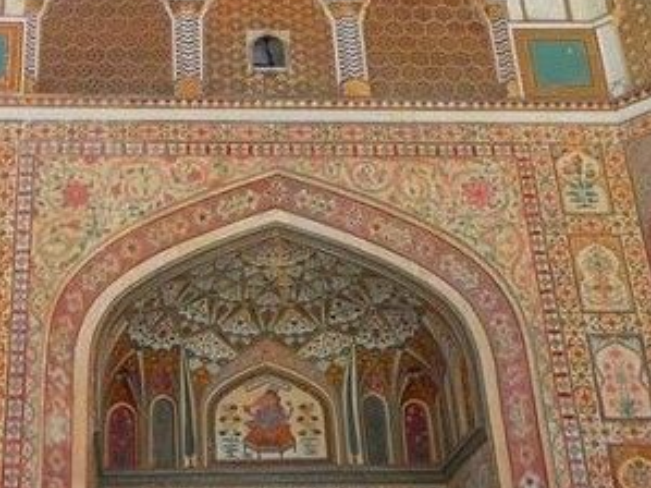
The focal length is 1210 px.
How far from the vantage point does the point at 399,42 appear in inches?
441

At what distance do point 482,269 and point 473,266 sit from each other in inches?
2.8

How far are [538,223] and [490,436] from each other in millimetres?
1918

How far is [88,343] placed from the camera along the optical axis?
29.9ft

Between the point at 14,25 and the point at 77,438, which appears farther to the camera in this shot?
the point at 14,25

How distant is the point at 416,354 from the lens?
10831mm

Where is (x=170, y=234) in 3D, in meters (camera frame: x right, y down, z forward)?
(-1.26, -0.08, 9.77)

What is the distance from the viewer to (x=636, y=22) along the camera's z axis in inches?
444

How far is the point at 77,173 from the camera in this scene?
990 cm

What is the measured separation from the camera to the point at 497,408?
9.46 metres

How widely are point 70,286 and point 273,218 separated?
5.76 ft

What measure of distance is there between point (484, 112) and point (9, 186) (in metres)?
4.15

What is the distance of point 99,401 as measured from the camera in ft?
31.7

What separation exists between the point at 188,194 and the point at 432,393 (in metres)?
2.85

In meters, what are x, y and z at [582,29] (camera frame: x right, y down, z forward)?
(2.33, -1.96, 11.45)

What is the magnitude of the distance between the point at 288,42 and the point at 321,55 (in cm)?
33

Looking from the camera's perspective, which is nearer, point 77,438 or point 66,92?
point 77,438

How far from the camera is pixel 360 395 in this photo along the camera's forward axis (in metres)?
10.9

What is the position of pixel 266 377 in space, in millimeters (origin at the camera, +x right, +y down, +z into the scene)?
(-534, 1212, 10915)

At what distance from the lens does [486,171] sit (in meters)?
10.5

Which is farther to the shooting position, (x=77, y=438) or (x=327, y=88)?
(x=327, y=88)
